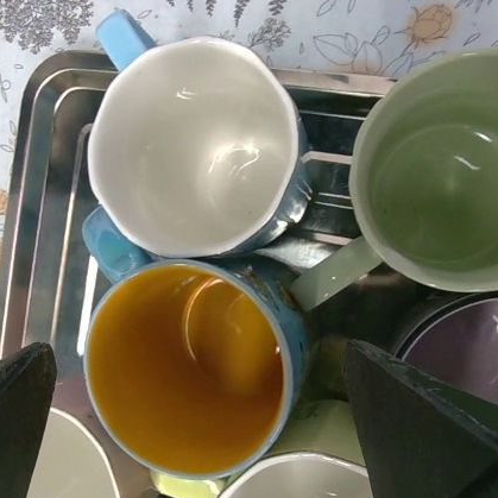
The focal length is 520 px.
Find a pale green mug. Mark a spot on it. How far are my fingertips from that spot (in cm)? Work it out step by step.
Where the fingertips would meet: at (198, 354), depth ≈ 14.9 cm
Pale green mug: at (484, 166), depth ≈ 25.5 cm
Forward = object depth - fingertip depth = 25.5 - 14.9 = 10.6 cm
Right of the fingertips ≈ 14.2 cm
Down from the fingertips ≈ -8.0 cm
Distance = sqrt(forward^2 + right^2 + down^2) = sqrt(10.6^2 + 14.2^2 + (-8.0)^2) = 19.4 cm
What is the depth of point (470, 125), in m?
0.248
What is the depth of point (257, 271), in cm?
22.2
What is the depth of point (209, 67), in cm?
19.3
